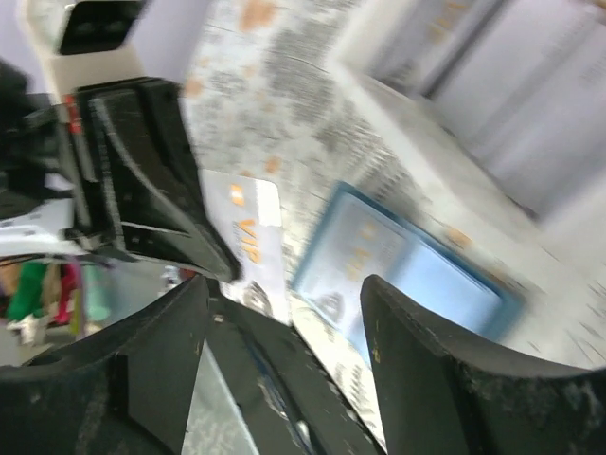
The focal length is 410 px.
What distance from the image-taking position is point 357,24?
0.245 m

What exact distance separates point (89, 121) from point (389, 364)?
198mm

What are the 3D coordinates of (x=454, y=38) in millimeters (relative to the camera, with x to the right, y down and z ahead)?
(103, -129, 283)

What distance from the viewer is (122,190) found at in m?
0.237

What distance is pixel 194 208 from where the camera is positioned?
233 mm

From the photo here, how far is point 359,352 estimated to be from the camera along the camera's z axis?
0.998ft

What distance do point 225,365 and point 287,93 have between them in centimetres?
29.8

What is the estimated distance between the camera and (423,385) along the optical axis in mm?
81

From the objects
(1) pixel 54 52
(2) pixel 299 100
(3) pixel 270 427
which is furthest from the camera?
(2) pixel 299 100

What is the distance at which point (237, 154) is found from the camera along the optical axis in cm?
48.2

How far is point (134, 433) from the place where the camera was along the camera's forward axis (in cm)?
7.6

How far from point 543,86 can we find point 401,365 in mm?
212

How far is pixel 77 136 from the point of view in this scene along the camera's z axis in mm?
219

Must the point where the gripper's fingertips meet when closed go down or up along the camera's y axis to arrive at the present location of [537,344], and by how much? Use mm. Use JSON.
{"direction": "down", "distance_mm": 43}

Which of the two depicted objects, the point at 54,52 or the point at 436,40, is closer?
the point at 54,52

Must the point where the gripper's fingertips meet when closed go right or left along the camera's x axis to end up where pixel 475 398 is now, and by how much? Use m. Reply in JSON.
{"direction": "right", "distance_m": 0.032}

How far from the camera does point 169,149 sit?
236mm

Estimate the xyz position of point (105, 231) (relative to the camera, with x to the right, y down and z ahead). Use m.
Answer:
(-0.124, 0.003, 0.252)

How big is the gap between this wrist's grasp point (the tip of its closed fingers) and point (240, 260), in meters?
0.089

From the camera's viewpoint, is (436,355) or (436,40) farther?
(436,40)

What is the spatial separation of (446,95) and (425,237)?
0.098 m

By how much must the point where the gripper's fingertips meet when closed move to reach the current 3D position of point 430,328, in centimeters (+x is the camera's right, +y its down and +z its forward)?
(3.5, 0.2, -5.7)

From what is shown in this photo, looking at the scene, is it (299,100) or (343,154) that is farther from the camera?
(299,100)

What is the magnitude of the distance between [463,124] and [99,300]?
70.6 cm

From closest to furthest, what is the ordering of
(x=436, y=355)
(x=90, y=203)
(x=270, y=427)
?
(x=436, y=355) → (x=90, y=203) → (x=270, y=427)

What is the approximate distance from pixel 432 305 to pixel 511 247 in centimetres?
8.3

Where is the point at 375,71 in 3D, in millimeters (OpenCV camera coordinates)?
(47, -101, 268)
